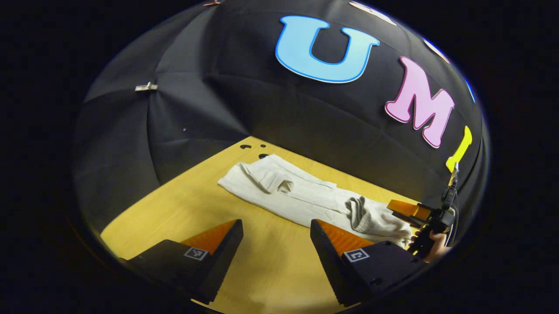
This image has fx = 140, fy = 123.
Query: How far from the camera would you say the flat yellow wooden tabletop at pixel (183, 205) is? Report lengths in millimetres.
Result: Maybe 220 millimetres.
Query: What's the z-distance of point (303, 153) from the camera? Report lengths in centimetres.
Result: Roughly 57.5 centimetres.
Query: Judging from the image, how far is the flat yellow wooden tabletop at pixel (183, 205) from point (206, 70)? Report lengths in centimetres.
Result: It's about 55.2 centimetres.
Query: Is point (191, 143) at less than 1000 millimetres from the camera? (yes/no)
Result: Yes.
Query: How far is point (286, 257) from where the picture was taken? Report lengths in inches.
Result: About 7.5 inches from the camera.
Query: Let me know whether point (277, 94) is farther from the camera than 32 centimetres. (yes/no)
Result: Yes.
